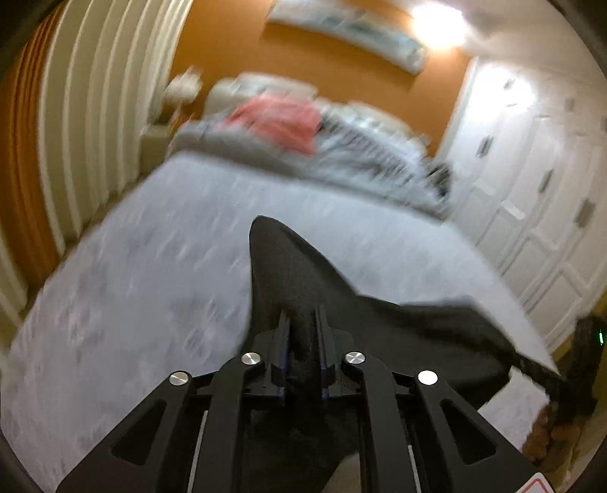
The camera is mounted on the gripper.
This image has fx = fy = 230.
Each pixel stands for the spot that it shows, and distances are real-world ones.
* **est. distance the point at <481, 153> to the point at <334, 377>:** 245.5 cm
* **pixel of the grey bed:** <151, 266>
